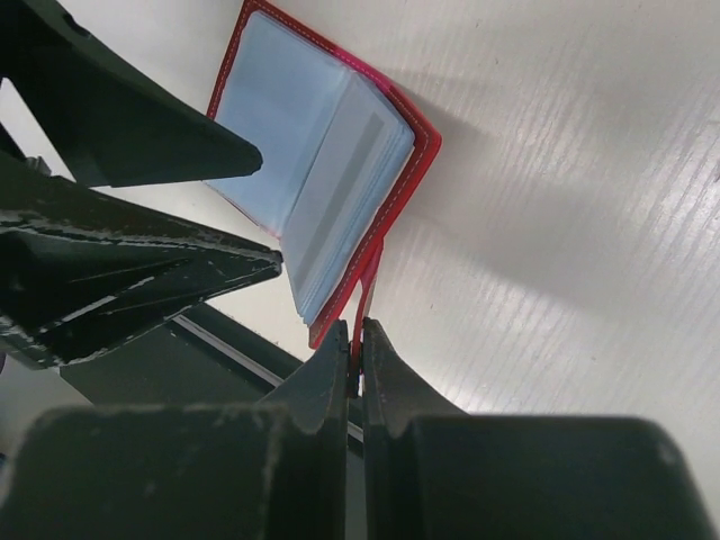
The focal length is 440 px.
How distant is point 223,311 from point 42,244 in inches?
6.80

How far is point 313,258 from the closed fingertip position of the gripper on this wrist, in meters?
0.05

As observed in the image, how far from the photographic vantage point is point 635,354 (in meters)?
0.18

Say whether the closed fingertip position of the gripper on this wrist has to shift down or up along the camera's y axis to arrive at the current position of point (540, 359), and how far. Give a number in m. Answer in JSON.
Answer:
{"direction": "down", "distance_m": 0.020}

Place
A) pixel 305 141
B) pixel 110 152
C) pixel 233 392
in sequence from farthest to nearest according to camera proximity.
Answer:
1. pixel 233 392
2. pixel 305 141
3. pixel 110 152

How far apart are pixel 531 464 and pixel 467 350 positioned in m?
0.19

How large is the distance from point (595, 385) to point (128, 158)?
0.717ft

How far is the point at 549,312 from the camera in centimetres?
18.9

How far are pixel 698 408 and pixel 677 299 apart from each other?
0.150ft

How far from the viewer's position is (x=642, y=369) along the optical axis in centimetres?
17.7

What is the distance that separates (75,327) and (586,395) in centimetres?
20.2

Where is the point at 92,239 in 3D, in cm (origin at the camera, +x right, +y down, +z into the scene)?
(-7.1, -1.0, 11.6)

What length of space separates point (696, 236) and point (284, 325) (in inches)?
8.08

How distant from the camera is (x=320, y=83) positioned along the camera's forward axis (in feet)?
0.67

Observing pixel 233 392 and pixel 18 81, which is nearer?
pixel 18 81

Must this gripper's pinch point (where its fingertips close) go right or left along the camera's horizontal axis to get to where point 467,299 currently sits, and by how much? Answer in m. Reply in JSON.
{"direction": "right", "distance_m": 0.051}

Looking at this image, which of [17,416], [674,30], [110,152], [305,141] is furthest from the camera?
[17,416]

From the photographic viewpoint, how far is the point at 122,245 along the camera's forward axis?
0.13 metres

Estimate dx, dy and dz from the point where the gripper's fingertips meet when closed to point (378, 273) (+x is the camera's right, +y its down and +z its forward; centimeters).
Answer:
(1.0, -1.9, 7.5)

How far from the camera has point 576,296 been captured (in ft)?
0.60

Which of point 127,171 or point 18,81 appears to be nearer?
point 18,81

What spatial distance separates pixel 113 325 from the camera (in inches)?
5.88

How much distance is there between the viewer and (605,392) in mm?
187

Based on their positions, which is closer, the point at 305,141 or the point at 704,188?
the point at 704,188

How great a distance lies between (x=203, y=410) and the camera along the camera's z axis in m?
0.03

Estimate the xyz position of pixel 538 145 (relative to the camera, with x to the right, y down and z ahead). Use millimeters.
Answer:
(71, -52, 174)

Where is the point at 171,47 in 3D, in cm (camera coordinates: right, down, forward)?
(-10.9, -13.1, 25.0)
